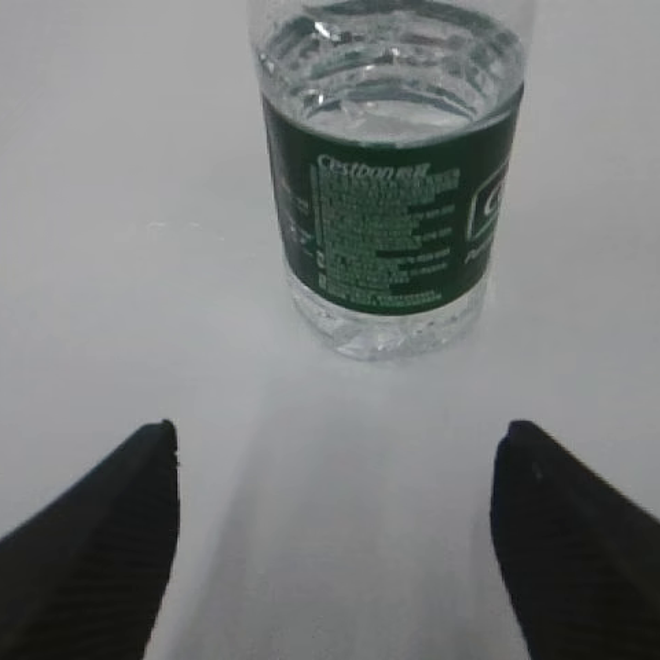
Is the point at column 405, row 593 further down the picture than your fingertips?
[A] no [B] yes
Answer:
B
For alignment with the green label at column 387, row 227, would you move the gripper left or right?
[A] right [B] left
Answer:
A
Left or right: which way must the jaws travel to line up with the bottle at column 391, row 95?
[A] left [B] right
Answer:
B
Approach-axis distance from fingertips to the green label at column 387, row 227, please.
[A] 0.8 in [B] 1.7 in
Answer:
B
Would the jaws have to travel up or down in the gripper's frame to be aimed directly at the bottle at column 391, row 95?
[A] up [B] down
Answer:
A
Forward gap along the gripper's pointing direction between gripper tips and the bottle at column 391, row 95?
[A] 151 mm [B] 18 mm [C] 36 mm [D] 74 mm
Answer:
C
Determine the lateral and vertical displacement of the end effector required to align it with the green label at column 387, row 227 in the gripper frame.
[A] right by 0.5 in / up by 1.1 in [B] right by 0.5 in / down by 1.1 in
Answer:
A
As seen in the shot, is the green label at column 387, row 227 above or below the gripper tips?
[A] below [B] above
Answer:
B
